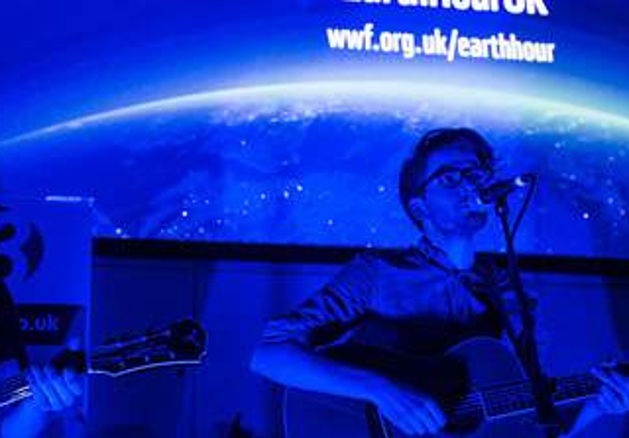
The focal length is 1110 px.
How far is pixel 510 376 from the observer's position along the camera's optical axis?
2872 millimetres

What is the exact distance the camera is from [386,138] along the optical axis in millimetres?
4112

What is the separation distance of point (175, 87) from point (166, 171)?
341mm

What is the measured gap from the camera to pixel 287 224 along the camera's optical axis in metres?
3.94

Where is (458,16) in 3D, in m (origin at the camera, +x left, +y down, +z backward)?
(-0.55, -0.78, -4.35)

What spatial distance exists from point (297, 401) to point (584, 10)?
2330 millimetres

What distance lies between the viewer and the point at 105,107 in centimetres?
401

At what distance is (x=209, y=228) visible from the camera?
3900 mm

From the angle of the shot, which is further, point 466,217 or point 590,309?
point 590,309

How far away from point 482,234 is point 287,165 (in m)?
0.74

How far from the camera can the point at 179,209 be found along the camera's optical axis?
3.90m

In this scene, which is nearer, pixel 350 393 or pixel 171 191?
pixel 350 393

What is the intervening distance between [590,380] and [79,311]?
1515mm

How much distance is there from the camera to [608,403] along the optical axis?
290 cm

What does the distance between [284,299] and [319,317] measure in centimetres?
96

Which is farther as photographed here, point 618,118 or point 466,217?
point 618,118

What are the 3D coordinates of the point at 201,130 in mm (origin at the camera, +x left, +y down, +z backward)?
(414, -324, -4043)

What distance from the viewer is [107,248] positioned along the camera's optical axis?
381cm

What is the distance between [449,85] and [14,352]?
2.11 m

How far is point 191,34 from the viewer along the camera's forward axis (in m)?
4.15

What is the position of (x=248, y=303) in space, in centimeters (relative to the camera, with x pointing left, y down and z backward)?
(23, 30, -389)
